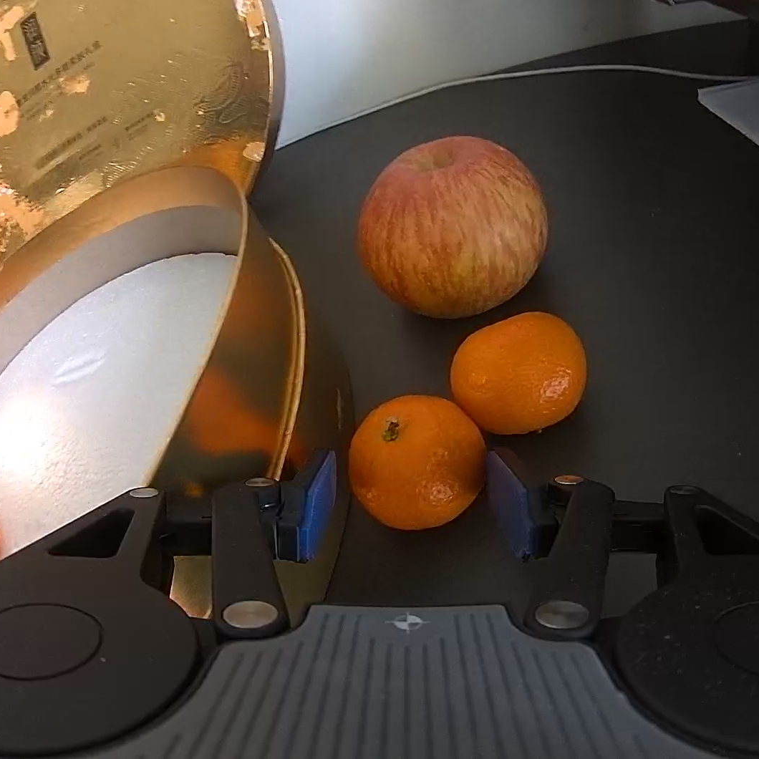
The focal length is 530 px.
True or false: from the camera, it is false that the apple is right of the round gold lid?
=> false
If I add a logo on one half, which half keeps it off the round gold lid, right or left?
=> right
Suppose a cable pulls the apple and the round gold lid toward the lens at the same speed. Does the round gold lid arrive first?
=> no
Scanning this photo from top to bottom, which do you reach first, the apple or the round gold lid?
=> the round gold lid
